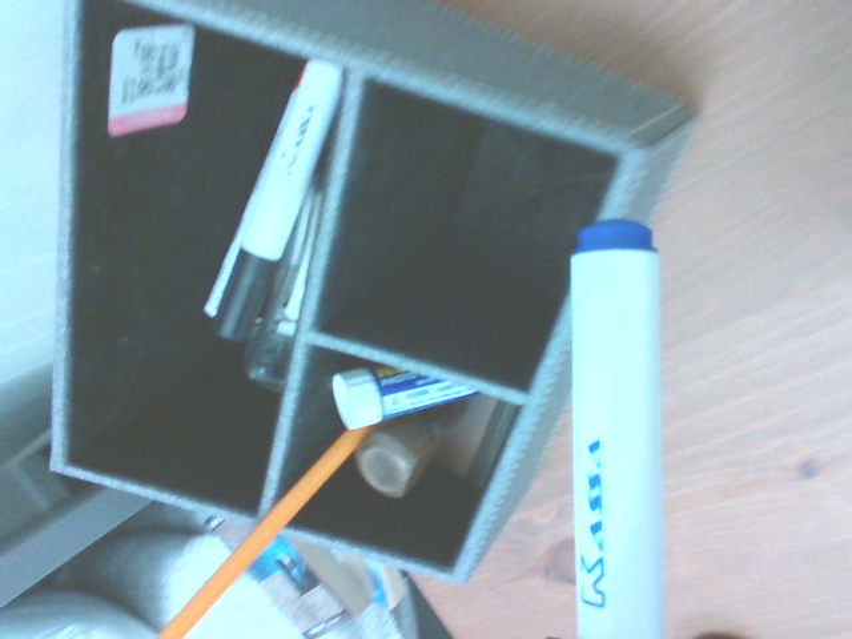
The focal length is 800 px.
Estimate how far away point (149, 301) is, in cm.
28.0
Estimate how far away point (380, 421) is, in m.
0.277
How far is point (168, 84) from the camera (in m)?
0.245
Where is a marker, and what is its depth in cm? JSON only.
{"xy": [241, 289], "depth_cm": 28.8}
